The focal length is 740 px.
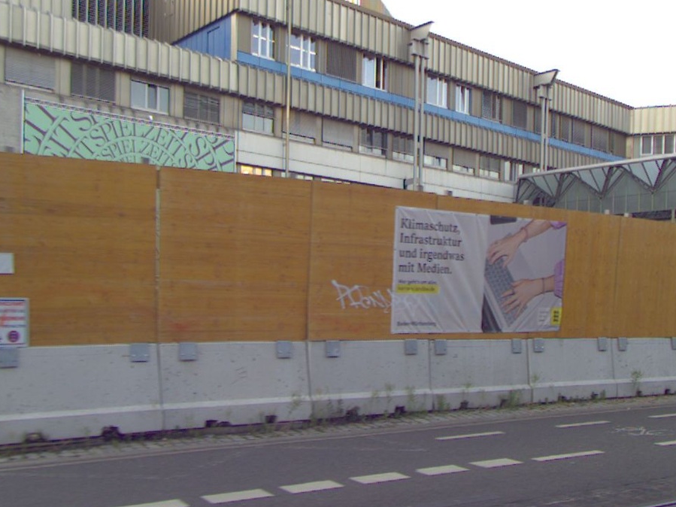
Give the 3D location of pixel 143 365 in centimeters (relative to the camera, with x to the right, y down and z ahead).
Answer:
(-225, 124, 844)

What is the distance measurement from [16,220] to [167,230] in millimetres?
1668

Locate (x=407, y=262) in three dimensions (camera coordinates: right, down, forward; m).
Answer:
(0.97, 0.13, 10.49)

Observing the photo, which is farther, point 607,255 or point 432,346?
point 607,255

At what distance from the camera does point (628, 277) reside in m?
13.1

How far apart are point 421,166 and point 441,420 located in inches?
1319

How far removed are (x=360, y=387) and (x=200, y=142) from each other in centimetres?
2452

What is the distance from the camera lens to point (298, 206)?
958 centimetres

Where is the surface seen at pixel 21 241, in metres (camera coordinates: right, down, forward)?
(-3.41, -0.12, 7.89)

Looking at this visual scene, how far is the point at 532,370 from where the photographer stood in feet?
38.2

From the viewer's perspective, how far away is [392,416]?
32.7 feet

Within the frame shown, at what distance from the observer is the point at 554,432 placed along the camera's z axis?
8607mm

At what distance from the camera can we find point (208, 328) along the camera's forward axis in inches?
353

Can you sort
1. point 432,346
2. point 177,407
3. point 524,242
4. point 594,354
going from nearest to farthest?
point 177,407
point 432,346
point 524,242
point 594,354

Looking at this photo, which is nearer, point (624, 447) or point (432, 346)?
point (624, 447)

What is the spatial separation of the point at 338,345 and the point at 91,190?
3.68 m

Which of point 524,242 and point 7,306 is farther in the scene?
point 524,242

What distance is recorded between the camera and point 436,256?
35.4 ft

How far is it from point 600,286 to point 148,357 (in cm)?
793

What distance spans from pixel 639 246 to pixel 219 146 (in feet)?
76.0

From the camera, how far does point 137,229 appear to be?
337 inches

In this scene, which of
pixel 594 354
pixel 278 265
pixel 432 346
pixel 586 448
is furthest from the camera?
pixel 594 354

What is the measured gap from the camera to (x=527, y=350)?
11762mm
